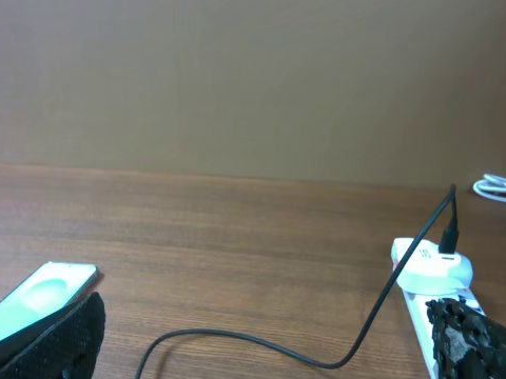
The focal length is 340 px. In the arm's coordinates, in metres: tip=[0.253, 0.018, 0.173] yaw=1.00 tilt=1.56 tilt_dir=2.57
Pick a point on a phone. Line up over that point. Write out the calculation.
Phone: at (46, 291)
Spot straight below the gripper: below the image
Gap right in the image ≈ -0.223 m
Gap up in the image ≈ 0.198 m
Image right, in the arm's axes = (cos(yaw), sin(yaw)) = (cos(1.00), sin(1.00)) = (0.540, 0.841)
Image up, in the arm's axes = (-sin(yaw), cos(yaw)) = (-0.841, 0.540)
Move = gap right × image right + gap up × image up = -0.223 × (0.540, 0.841) + 0.198 × (-0.841, 0.540) = (-0.287, -0.081) m
Target = tip + move = (0.253, 0.018) + (-0.287, -0.081) = (-0.034, -0.063) m
Distance to move = √((-0.287)² + (-0.081)²) = 0.298 m
Lined up before moving (within 0.02 m)? 0.298 ≥ 0.02, so no
